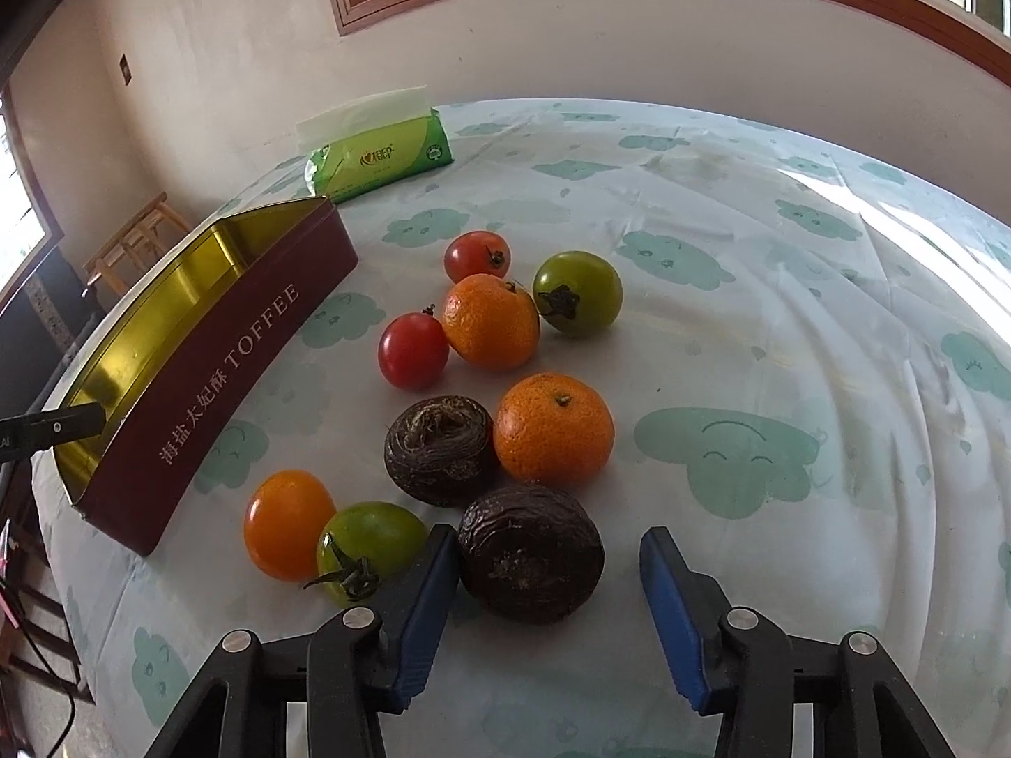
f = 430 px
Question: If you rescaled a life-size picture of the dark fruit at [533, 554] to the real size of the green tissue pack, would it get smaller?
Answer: no

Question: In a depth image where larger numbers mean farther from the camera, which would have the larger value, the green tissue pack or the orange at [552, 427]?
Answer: the green tissue pack

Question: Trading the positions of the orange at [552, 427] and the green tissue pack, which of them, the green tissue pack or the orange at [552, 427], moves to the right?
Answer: the green tissue pack

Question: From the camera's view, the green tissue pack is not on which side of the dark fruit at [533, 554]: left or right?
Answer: right

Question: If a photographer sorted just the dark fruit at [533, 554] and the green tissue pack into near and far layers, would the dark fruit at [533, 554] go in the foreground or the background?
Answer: the foreground

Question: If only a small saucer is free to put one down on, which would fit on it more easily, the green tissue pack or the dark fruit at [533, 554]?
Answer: the dark fruit

